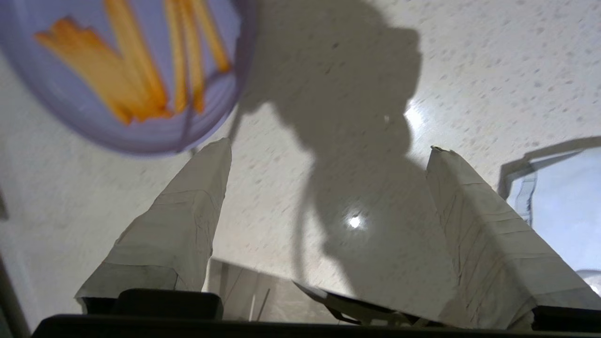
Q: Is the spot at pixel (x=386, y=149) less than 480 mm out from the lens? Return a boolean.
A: True
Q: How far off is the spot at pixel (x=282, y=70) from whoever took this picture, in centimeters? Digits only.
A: 22.6
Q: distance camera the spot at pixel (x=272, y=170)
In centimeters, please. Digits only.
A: 25.8
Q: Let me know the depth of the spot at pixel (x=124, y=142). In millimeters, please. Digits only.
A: 249
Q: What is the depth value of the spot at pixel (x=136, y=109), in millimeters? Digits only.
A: 244
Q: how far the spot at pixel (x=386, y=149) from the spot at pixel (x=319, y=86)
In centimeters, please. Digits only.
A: 7.1
